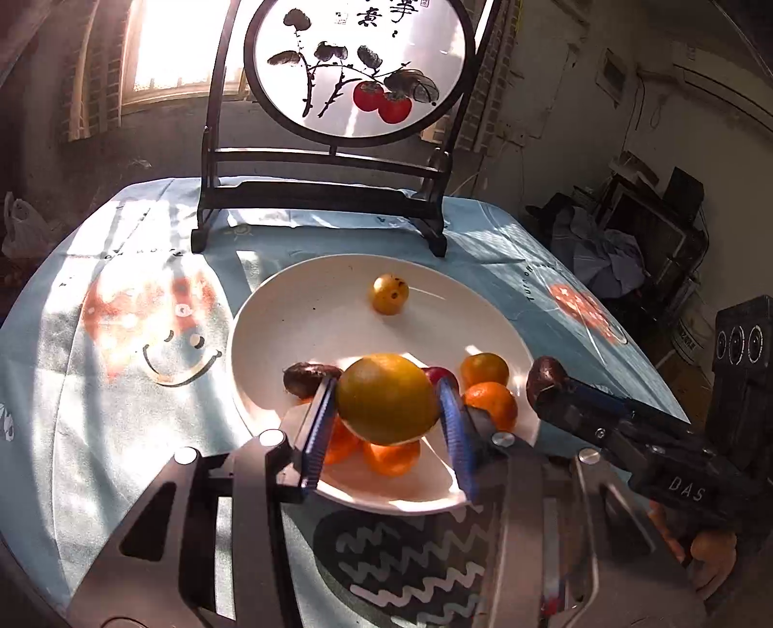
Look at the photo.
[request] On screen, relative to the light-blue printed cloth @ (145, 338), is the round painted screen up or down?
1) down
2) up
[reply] 2
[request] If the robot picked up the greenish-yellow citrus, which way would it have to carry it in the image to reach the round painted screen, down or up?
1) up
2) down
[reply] 1
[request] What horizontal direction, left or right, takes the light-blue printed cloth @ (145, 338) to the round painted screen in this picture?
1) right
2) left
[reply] 1
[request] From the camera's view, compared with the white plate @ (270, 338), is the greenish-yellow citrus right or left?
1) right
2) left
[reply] 1
